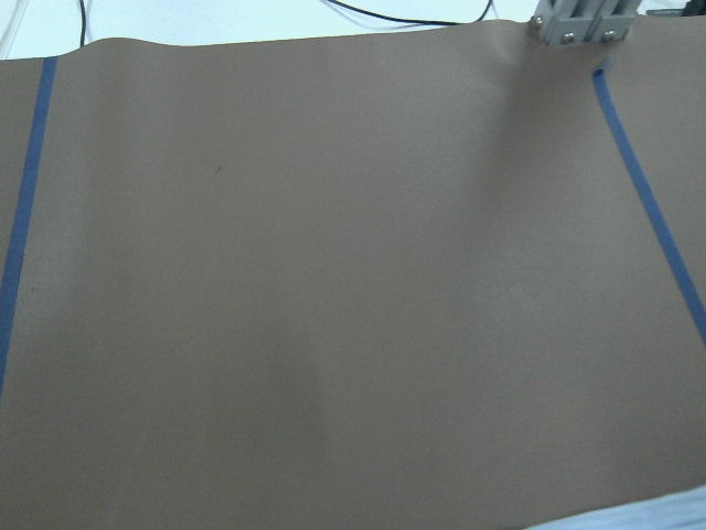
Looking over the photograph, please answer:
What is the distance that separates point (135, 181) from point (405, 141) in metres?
0.181

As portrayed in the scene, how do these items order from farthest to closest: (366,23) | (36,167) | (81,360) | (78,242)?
1. (366,23)
2. (36,167)
3. (78,242)
4. (81,360)

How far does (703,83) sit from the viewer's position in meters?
0.387

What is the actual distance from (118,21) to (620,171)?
0.516m

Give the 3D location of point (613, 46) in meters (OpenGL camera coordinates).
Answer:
(0.203, 0.173, -0.399)

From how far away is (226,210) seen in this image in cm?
32.4

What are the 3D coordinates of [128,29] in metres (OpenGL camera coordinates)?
(-0.239, 0.253, -0.543)

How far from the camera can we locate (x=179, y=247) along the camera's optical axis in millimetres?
311

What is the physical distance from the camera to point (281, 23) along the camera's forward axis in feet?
1.825

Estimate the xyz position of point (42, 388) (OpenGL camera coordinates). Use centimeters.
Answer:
(-16.4, -6.3, -27.0)

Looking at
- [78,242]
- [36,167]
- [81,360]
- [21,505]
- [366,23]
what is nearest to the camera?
[21,505]

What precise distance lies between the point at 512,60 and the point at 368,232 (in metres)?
0.189

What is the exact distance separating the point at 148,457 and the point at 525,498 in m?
0.190

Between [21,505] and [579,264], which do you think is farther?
[579,264]

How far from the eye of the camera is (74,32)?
1.761 feet

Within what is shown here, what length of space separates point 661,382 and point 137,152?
34.8cm

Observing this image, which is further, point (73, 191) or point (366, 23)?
point (366, 23)

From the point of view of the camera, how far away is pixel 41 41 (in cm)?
52.9

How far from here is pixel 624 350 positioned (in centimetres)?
29.2

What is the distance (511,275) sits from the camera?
1.020 feet

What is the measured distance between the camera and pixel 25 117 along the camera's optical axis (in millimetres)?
351

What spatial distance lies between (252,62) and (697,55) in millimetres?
347

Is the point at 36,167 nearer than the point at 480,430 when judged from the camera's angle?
No
